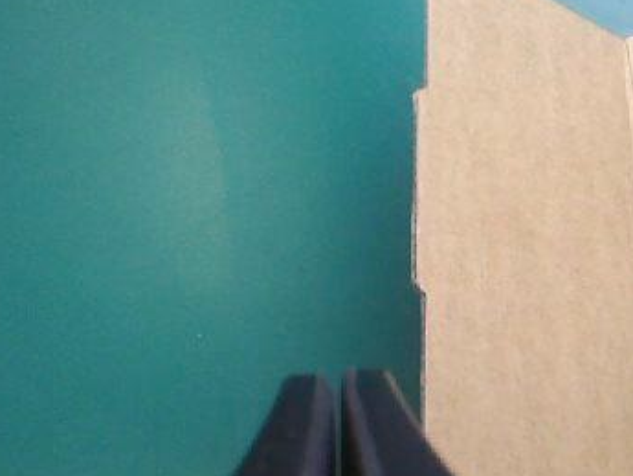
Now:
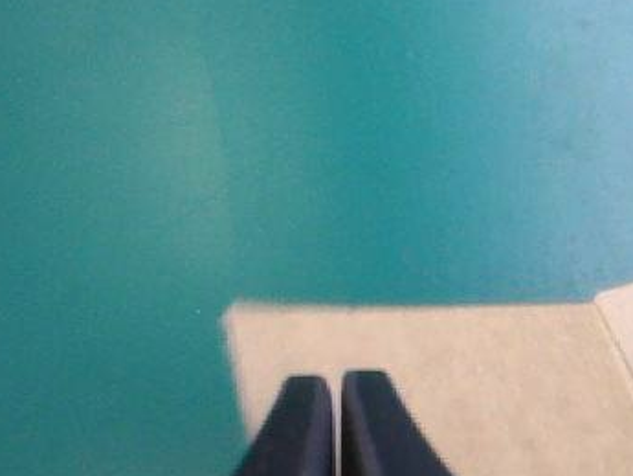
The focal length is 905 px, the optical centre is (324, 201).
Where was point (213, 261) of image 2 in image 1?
[214, 272]
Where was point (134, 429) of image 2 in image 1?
[136, 438]
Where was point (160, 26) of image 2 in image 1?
[161, 42]
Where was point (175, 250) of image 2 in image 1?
[176, 261]
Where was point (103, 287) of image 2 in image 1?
[105, 298]
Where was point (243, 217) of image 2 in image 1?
[243, 228]
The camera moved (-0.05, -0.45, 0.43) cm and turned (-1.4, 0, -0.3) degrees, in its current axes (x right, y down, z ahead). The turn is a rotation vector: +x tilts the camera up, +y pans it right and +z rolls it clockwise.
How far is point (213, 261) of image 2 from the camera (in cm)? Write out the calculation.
Same point in image 1: (214, 272)
Lens distortion: small
Corrected for the turn = (214, 272) rotated by (1.4, 0, 0.3) degrees = (214, 249)
Parallax in y = 249 - 261 = -12 px
Pixels from centre = 249 - 201 = 48 px
Depth = (focal length · move down - pixels from centre · move ahead) / parallax = (905 · (-0.45) - 48 · 0.43) / (-12) = (-407.25 - 20.64) / (-12) = -427.89 / (-12) = 35.7 cm
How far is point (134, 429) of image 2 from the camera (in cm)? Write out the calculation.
Same point in image 1: (136, 438)
Lens distortion: small
Corrected for the turn = (136, 438) rotated by (1.4, 0, 0.3) degrees = (136, 414)
Parallax in y = 414 - 429 = -15 px
Pixels from centre = 414 - 201 = 213 px
Depth = (focal length · move down - pixels from centre · move ahead) / parallax = (905 · (-0.45) - 213 · 0.43) / (-15) = (-407.25 - 91.59) / (-15) = -498.84 / (-15) = 33.3 cm
